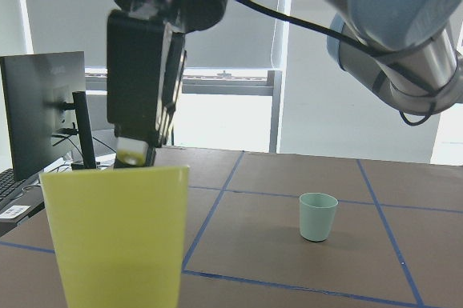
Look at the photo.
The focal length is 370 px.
Input: Which way should the green cup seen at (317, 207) slide to reach the nearer side edge of the photo, left or right?
Output: right
Input: Moving the green cup the greatest distance sideways to touch a side border, which border, left or right, would it touch?
Output: left
